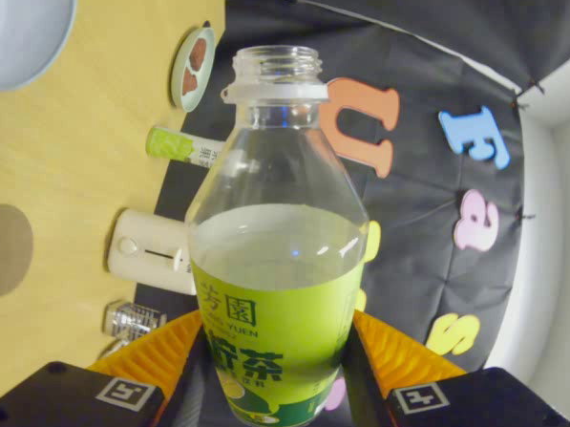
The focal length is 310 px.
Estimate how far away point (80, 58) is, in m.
0.269
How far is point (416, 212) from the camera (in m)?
0.896
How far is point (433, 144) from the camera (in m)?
0.958
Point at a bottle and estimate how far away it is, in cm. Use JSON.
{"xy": [277, 218], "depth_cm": 8.6}
